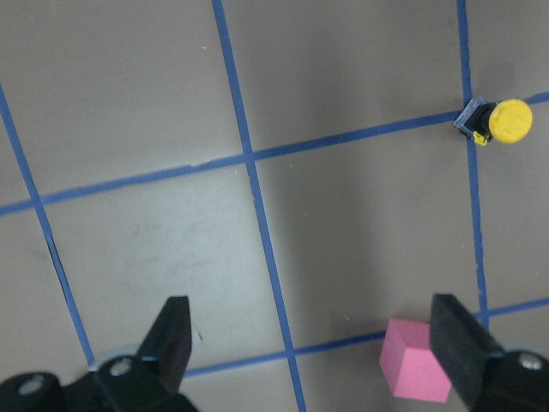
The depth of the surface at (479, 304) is 0.478 meters.
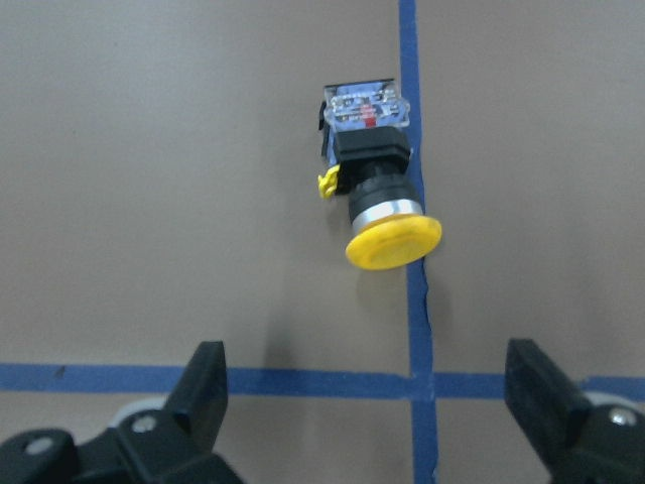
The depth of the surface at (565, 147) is 0.237 meters.
